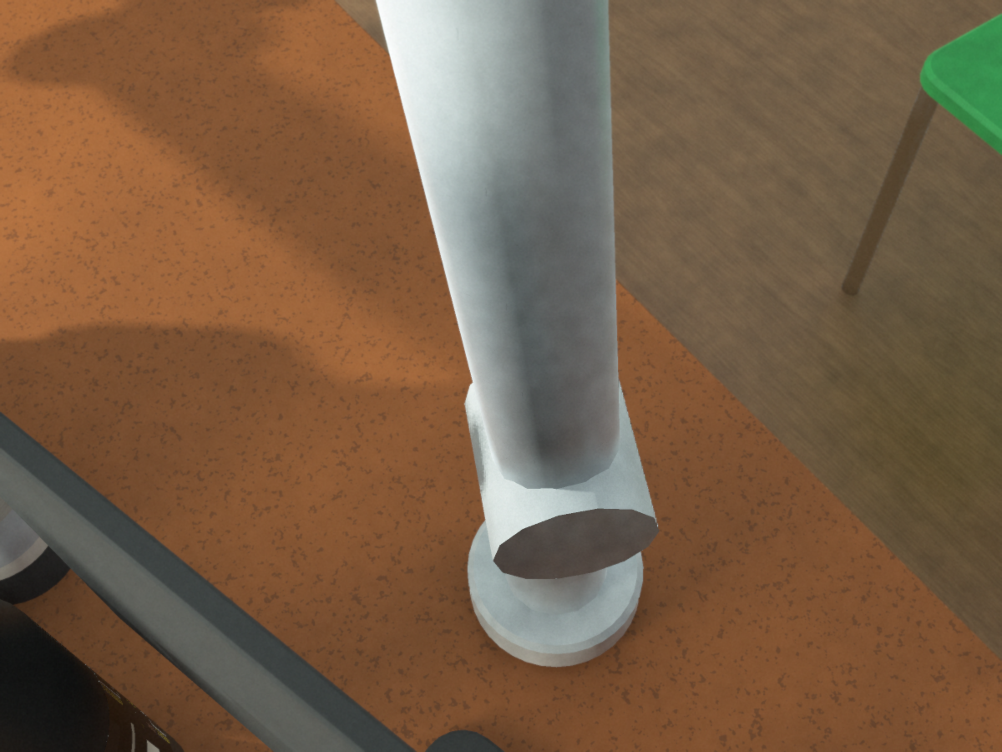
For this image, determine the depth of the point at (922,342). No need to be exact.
1.70 m.
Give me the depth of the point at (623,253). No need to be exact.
1.80 m.
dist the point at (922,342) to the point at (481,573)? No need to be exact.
1.21 m.
